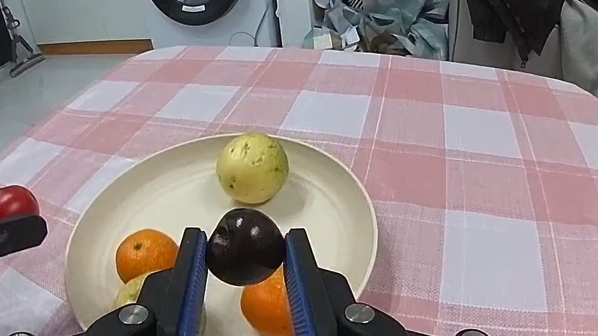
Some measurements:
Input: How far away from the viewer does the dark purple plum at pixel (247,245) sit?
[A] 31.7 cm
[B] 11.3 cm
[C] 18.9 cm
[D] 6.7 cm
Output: B
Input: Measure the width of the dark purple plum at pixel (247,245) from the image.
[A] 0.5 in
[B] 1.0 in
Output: B
